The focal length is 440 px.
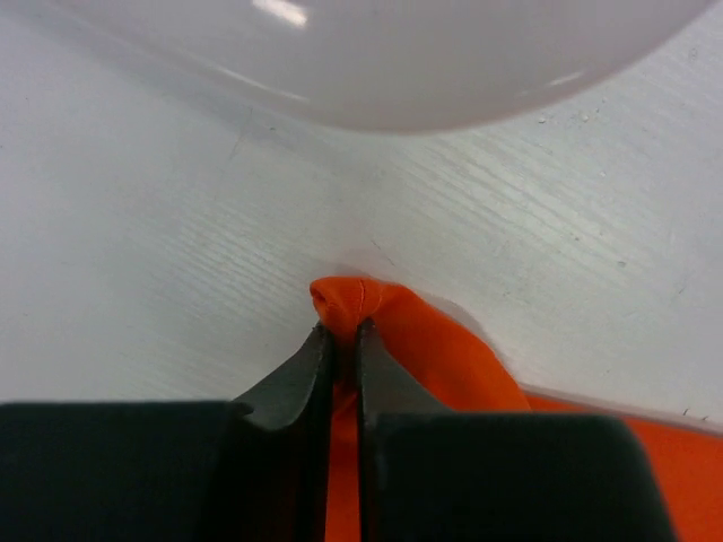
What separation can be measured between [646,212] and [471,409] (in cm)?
8.7

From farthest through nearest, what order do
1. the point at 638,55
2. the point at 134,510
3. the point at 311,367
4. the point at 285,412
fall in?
the point at 638,55 > the point at 311,367 > the point at 285,412 > the point at 134,510

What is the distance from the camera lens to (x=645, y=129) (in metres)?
0.135

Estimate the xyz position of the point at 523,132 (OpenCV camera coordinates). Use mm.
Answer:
(48, -44, 136)

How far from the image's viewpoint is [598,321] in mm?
151

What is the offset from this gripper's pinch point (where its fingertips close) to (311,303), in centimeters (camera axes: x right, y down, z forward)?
(-1.2, -1.5, 0.4)

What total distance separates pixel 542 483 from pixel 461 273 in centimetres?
12.1

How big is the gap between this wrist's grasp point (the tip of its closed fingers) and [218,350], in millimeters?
47

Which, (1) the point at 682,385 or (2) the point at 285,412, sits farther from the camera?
(1) the point at 682,385

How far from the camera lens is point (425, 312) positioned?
14.9 cm

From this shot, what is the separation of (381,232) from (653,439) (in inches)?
4.94

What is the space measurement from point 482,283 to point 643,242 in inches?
2.13

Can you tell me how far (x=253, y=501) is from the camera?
0.139ft

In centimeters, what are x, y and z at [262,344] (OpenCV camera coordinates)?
(-3.8, 2.5, 15.6)

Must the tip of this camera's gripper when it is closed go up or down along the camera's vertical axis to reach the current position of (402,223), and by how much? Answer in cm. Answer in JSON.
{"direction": "up", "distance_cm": 4.1}

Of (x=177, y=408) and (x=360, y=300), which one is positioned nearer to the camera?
(x=177, y=408)

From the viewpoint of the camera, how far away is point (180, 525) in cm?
2.8

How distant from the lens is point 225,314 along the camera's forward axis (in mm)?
154

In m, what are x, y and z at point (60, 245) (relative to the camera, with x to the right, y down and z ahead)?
(-0.105, -0.010, 0.149)

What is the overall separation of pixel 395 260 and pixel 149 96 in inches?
3.68

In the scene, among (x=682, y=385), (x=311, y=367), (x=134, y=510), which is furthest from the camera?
(x=682, y=385)

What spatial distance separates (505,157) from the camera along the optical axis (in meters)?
0.138

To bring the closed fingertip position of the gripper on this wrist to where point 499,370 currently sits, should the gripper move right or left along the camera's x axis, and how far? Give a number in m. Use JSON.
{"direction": "right", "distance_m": 0.054}

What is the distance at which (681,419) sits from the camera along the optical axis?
15.9 centimetres

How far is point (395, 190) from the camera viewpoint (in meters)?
0.142

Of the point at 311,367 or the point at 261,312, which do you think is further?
the point at 261,312

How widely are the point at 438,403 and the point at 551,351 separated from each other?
0.090m
